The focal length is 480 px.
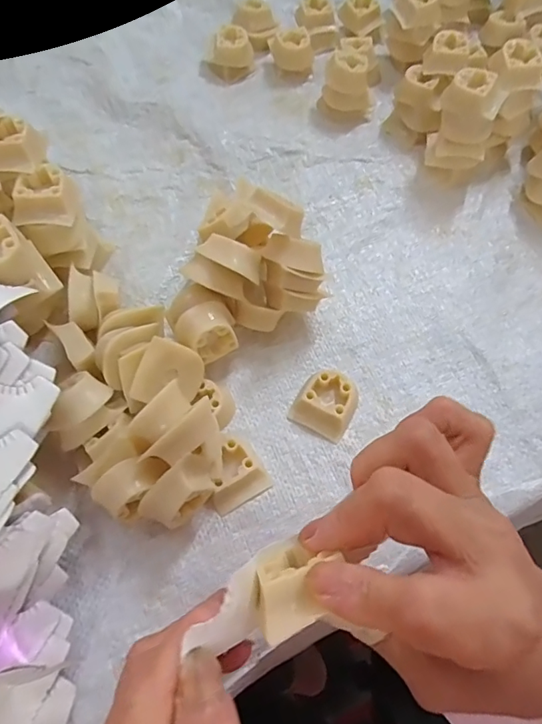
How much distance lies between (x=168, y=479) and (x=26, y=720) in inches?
5.35

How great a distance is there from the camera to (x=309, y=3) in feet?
1.62

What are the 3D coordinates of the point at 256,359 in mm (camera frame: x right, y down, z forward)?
(-10, -2, 346)

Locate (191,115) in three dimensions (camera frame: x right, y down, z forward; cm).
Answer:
(-7.2, -22.3, 43.9)

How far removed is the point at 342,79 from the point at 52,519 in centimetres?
41.3

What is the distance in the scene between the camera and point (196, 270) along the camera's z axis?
0.30 m

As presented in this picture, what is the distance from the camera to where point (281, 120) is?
1.470 ft

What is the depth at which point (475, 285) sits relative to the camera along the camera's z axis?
1.231 feet

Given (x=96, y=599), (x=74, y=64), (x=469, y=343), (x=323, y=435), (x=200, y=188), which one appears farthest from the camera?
(x=74, y=64)

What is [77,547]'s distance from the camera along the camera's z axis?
0.933ft

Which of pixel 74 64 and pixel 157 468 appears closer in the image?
pixel 157 468

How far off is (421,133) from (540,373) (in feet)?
0.79

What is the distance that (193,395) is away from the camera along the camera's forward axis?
0.31 m

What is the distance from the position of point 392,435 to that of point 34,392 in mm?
180

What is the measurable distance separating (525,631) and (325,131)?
423 mm

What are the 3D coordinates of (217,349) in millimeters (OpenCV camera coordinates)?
(-36, -8, 324)

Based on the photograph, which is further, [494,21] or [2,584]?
[494,21]

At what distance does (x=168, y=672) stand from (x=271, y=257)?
0.764 ft

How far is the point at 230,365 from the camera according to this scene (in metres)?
0.34

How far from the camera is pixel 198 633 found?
15.2 cm

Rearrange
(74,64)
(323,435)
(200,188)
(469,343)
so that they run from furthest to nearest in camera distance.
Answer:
(74,64)
(200,188)
(469,343)
(323,435)

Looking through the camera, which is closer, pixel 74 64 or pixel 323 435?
pixel 323 435

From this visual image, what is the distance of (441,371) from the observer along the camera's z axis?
0.34 m
